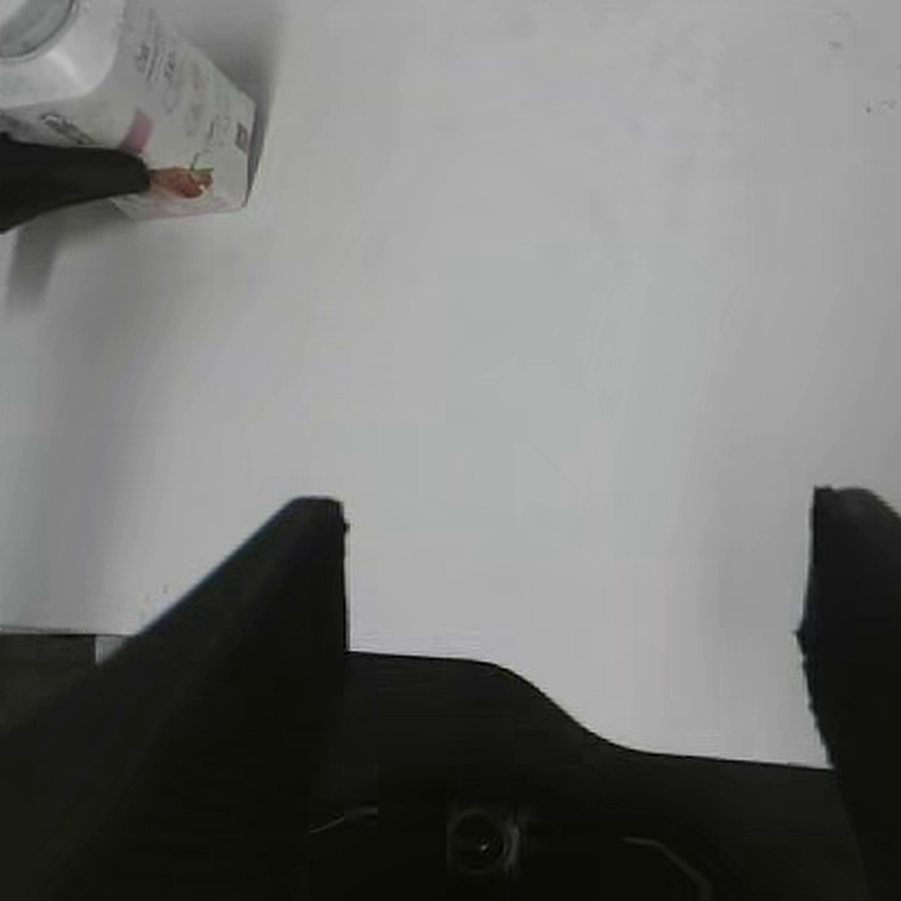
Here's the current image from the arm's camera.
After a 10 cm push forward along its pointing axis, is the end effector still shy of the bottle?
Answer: yes
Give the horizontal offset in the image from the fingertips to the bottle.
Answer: left by 16 cm
